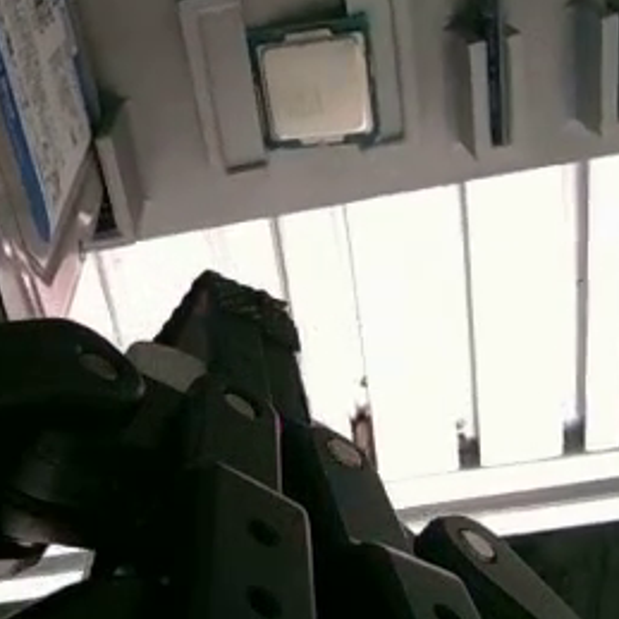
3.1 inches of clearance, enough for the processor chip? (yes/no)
Yes
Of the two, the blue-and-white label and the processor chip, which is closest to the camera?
blue-and-white label
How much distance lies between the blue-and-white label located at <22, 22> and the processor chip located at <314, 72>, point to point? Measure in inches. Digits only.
4.1
